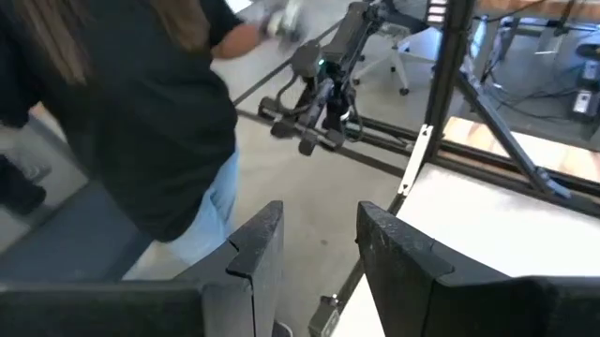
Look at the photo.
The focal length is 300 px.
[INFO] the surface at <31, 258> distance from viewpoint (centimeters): 115.7
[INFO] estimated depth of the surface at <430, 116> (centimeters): 63.3
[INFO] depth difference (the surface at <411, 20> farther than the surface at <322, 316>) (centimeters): 205.5
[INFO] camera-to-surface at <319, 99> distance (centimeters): 68.0
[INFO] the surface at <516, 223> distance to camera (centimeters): 60.6
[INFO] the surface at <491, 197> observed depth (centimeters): 65.8
